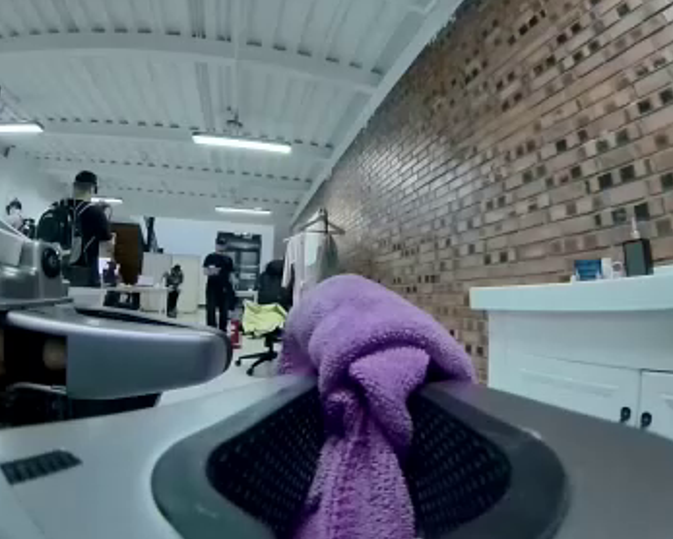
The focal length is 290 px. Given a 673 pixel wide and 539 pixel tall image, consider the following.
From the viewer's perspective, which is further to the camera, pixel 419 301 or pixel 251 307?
pixel 251 307

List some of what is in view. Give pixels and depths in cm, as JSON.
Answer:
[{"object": "cloth", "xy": [352, 479], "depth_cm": 9.0}]

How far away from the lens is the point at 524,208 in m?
0.996

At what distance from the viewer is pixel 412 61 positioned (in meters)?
1.784

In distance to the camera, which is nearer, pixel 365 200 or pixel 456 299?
pixel 456 299

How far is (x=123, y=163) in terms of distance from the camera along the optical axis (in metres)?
4.050

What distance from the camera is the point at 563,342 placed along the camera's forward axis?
452mm

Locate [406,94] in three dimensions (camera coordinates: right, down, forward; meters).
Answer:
(0.503, -1.282, 1.873)

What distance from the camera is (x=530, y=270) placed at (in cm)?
98.0

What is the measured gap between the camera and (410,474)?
92 millimetres

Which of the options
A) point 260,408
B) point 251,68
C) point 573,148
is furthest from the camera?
point 251,68

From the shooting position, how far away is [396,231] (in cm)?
201.9

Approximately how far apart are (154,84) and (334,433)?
142.50 inches

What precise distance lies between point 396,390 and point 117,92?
3.948 metres

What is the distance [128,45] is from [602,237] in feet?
10.946

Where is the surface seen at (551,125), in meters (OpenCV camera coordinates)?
(0.799, -0.522, 0.841)

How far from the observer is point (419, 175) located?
172.2 centimetres

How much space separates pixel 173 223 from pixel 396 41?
455.1 cm
